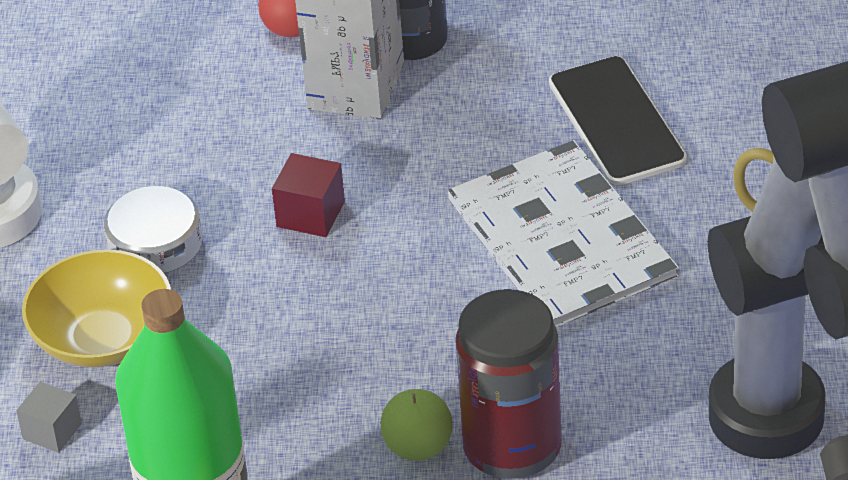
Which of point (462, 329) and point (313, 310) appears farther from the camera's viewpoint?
point (313, 310)

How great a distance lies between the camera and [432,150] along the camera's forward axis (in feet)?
9.16

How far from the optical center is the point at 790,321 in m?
2.42

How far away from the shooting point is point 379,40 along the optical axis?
9.109 feet

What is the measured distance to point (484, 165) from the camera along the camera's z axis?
2775 mm

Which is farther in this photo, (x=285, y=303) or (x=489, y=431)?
(x=285, y=303)

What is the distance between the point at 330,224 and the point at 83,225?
0.22 metres

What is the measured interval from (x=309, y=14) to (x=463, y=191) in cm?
21.3

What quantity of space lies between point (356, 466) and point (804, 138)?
1.854ft

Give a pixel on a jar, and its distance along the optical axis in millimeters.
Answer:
[509, 383], 2419 millimeters

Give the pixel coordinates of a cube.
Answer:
[308,195]

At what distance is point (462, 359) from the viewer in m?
2.43

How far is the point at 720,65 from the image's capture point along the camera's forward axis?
9.363ft

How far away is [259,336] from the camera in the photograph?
8.656 ft

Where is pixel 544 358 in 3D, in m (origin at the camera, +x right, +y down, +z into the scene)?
(0.095, 0.094, 2.422)

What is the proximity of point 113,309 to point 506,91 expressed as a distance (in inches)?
17.27

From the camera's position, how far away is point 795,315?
2422 millimetres

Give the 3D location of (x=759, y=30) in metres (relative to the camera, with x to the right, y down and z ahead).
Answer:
(0.317, -0.198, 2.886)
